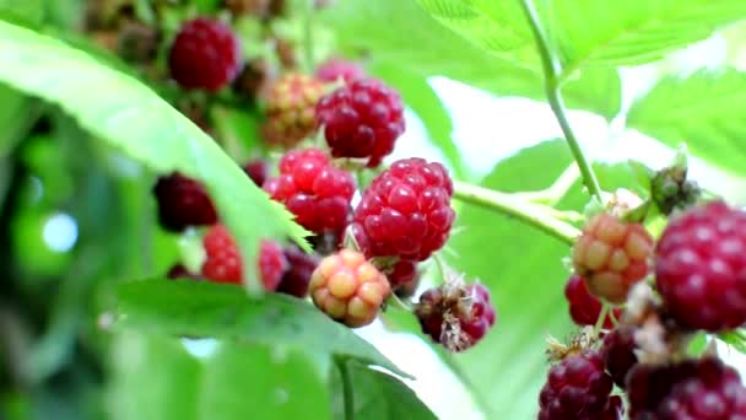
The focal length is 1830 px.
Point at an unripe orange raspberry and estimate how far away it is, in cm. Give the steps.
Position in the image: (612, 257)
Endpoints: (606, 300), (616, 217)
Apparent size = √((616 − 606)² + (300 − 217)²) = 84 px
Actual size ≈ 1.2 cm
Depth = focal length × actual size ÷ apparent size = 1830 × 1.2 ÷ 84 = 26.1 cm
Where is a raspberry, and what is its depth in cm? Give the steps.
Position in the image: (405, 211)
Endpoints: (366, 254), (443, 167)
Apparent size = √((443 − 366)² + (254 − 167)²) = 116 px
Actual size ≈ 1.8 cm
Depth = focal length × actual size ÷ apparent size = 1830 × 1.8 ÷ 116 = 28.4 cm
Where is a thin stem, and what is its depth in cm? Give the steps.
Position in the image: (517, 210)
Endpoints: (454, 184), (579, 233)
Apparent size = √((579 − 454)² + (233 − 184)²) = 134 px
Actual size ≈ 2.3 cm
Depth = focal length × actual size ÷ apparent size = 1830 × 2.3 ÷ 134 = 31.4 cm
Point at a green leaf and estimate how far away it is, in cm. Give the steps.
Position in the image: (238, 317)
Endpoints: (118, 295), (405, 373)
Apparent size = √((405 − 118)² + (373 − 295)²) = 297 px
Actual size ≈ 4.5 cm
Depth = focal length × actual size ÷ apparent size = 1830 × 4.5 ÷ 297 = 27.7 cm
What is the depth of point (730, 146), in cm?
32.2
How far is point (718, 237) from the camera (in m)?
0.246
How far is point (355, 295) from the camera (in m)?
0.278
